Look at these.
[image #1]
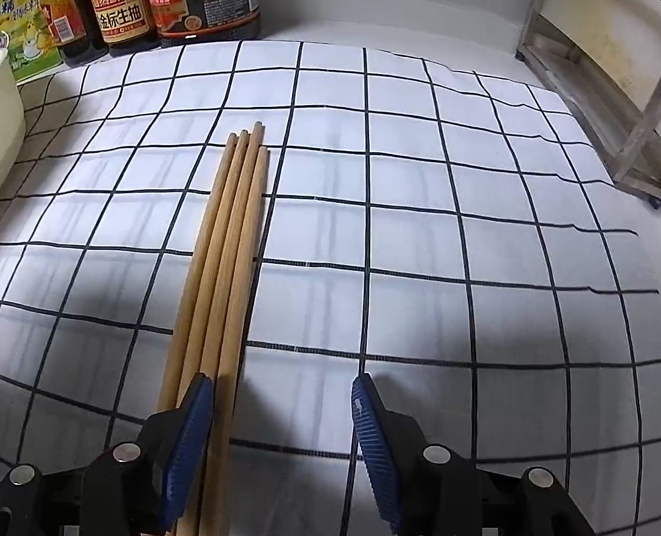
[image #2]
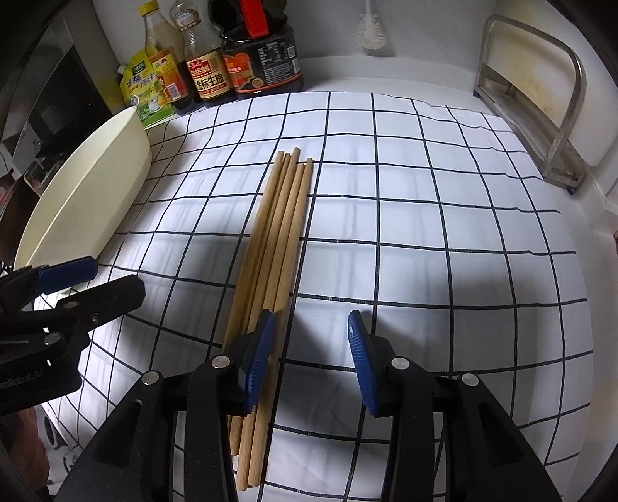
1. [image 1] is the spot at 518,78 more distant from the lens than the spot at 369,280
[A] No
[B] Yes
[B]
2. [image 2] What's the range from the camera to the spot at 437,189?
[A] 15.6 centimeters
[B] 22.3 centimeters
[A]
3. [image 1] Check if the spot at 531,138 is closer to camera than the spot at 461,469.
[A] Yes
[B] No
[B]
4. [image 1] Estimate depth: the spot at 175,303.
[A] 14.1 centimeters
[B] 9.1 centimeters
[A]
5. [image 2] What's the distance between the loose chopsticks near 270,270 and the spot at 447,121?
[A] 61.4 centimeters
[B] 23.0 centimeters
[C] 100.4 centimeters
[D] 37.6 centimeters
[B]
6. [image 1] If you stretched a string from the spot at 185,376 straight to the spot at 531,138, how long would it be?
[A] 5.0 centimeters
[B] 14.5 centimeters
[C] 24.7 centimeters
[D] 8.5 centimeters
[C]
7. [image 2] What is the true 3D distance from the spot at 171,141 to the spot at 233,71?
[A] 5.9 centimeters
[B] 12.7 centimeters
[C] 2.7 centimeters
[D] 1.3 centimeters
[B]
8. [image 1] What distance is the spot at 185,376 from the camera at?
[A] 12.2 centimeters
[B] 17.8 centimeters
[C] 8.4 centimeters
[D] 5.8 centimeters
[A]
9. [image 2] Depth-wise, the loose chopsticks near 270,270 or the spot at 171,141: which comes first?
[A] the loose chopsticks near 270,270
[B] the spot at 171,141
[A]
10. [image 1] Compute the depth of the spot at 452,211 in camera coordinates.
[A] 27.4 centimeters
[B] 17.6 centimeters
[B]
